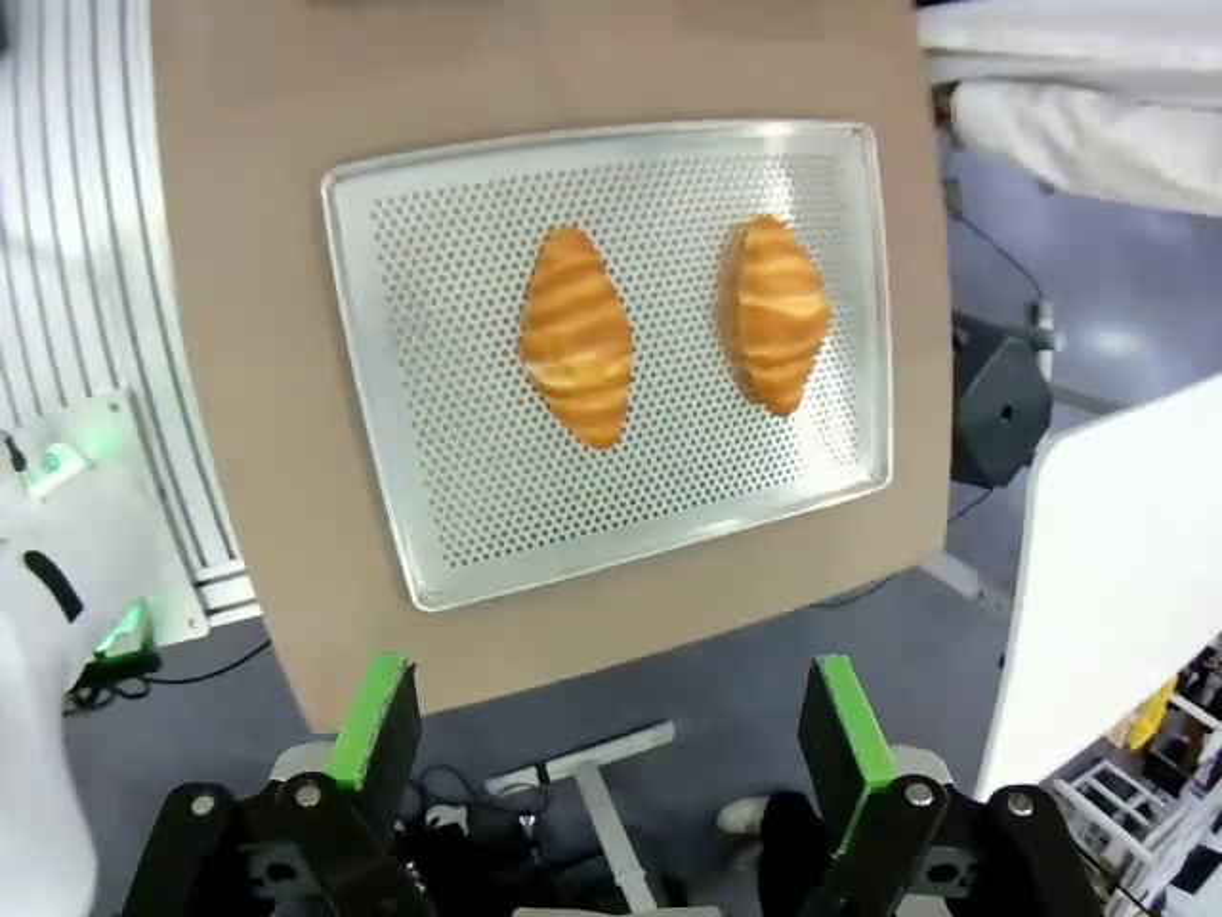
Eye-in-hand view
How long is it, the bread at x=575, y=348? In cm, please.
12.6 cm
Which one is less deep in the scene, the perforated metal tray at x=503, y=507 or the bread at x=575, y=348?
The bread
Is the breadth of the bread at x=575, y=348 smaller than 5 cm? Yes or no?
No
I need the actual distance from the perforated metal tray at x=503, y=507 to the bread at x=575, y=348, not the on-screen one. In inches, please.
5.2 in
